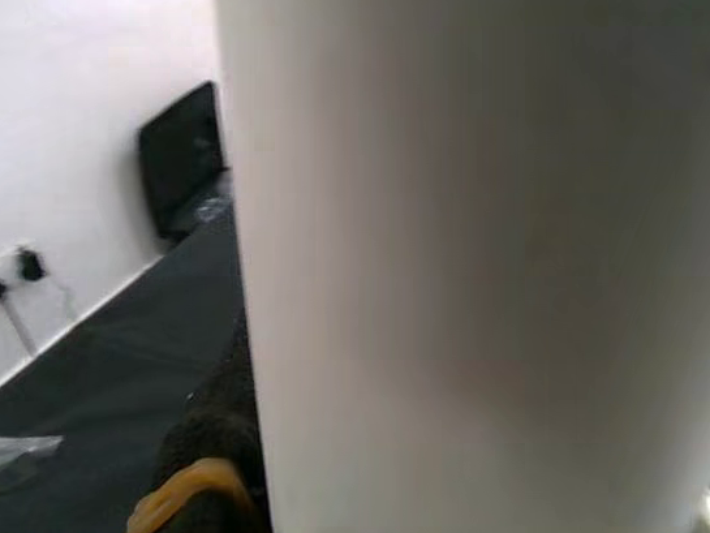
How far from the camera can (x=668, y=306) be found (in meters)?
0.05

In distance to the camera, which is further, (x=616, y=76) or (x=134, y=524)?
(x=134, y=524)

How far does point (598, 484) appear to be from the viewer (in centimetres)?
6.0

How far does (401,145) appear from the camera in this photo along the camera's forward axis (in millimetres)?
48

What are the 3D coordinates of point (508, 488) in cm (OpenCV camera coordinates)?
(1.8, 2.5, 6.1)

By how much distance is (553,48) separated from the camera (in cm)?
4.3

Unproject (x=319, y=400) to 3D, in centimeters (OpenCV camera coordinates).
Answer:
(-0.4, 1.6, 6.2)

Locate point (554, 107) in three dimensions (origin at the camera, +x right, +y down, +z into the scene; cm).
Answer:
(1.7, -1.4, 4.4)

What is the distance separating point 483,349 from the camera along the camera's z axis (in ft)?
0.18

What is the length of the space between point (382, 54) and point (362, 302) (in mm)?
24

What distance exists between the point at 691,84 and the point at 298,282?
4.1 centimetres

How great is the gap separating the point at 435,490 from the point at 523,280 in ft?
0.10

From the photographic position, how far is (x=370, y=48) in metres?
0.05

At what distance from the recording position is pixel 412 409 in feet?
0.19

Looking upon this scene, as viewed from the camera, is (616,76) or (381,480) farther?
(381,480)

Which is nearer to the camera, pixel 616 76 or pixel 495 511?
pixel 616 76

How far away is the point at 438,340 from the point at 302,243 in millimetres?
17

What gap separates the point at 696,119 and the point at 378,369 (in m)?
0.04

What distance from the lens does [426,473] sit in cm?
6.2

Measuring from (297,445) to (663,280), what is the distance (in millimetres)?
45

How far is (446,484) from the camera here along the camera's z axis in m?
0.06
